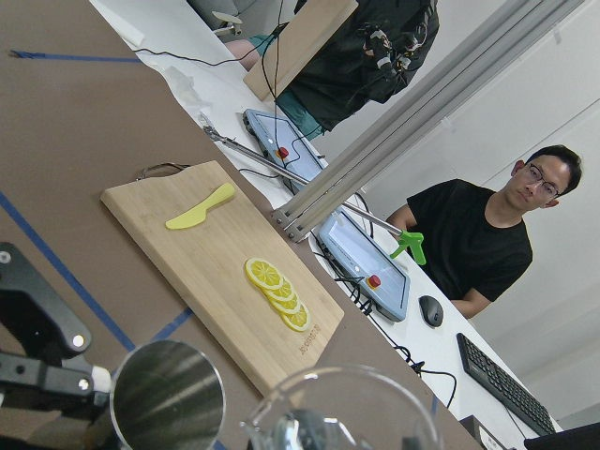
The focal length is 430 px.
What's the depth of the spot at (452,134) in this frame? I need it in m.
2.430 meters, roughly.

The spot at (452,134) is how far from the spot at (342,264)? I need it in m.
That's roughly 1.713 meters.

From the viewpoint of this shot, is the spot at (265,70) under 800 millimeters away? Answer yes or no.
no

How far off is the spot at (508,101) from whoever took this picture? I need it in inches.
89.9 inches, roughly.

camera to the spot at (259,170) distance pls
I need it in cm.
The depth is 105.4 centimeters.

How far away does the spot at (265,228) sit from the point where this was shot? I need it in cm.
69.1 centimeters or so.

